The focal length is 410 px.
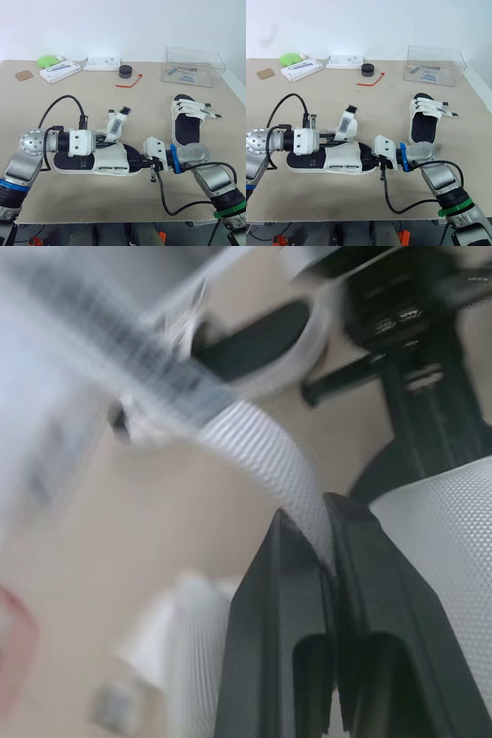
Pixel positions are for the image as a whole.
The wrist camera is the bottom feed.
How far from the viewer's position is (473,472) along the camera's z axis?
0.129 meters

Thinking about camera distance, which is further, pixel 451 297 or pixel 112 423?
pixel 112 423

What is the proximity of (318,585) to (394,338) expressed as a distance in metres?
0.121

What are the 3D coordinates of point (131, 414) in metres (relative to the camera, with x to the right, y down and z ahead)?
(-0.108, -0.074, 0.404)

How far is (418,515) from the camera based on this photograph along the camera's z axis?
0.134 m

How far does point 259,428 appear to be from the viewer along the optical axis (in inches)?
2.53

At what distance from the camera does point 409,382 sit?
6.31 inches

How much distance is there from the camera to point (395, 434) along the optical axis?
0.164 m

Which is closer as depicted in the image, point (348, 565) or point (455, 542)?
point (348, 565)

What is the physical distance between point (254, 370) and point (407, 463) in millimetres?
191

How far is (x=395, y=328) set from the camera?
146 millimetres

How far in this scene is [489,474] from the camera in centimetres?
12.7

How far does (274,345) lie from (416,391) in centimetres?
18.1

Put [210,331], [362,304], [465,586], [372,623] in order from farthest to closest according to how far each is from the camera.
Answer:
[210,331] > [362,304] > [465,586] > [372,623]

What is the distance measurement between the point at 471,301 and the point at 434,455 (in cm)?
5.8

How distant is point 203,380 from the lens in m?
0.064

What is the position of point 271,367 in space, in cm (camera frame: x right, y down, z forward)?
(2.0, -9.4, 30.8)

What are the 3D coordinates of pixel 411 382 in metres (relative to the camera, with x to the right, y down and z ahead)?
(0.066, -0.044, 0.160)

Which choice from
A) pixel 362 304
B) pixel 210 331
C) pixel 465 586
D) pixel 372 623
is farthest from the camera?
pixel 210 331

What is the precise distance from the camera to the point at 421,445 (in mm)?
153

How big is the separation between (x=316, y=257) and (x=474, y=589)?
0.114 m

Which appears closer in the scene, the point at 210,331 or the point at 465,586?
the point at 465,586
